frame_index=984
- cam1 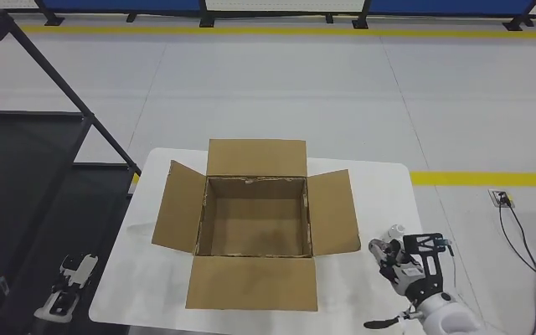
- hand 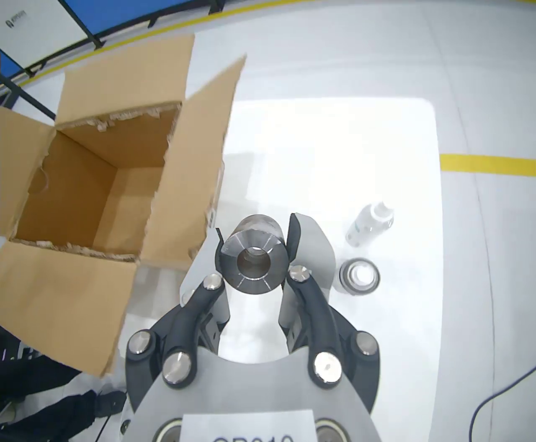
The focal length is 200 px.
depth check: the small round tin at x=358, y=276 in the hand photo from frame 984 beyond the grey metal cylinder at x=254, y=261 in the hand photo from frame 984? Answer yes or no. yes
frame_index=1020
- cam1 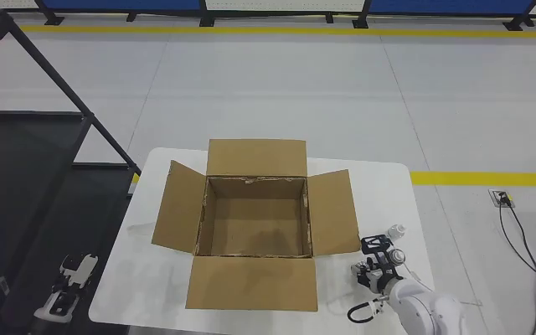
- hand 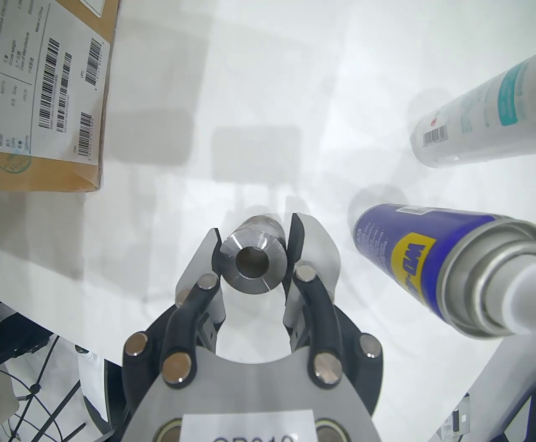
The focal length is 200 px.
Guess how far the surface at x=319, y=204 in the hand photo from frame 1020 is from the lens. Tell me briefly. About 157 mm from the camera.
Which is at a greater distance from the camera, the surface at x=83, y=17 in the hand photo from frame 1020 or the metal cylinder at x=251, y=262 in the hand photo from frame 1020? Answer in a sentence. My answer is the surface at x=83, y=17 in the hand photo from frame 1020.
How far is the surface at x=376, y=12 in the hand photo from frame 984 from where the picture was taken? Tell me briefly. Somewhere near 1338 mm.
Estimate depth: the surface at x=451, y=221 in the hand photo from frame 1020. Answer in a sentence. That's 77 mm.
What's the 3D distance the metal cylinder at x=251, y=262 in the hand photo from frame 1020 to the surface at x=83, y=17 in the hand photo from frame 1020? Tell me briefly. Estimated: 209 mm.
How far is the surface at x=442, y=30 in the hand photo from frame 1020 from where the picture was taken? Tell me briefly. 127 mm, roughly.
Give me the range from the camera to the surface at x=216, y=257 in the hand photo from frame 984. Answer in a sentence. The surface at x=216, y=257 in the hand photo from frame 984 sits about 99 mm away.
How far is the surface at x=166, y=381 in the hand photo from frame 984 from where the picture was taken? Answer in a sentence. Its depth is about 52 mm.
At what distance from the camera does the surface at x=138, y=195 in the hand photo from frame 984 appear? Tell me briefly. 450 mm or so.
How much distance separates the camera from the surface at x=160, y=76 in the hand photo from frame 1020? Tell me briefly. About 155 mm from the camera.
